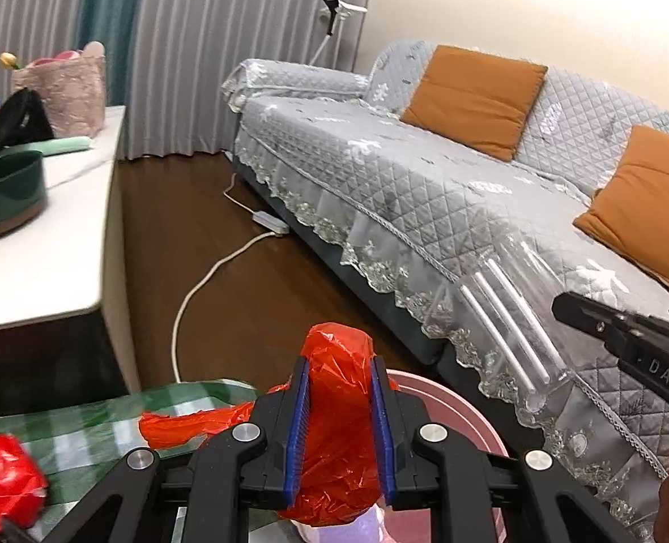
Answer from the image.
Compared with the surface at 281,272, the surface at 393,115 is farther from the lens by 37.4 cm.
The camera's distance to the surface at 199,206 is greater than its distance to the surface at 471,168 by 55.3 cm.
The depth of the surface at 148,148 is 175.6 cm.
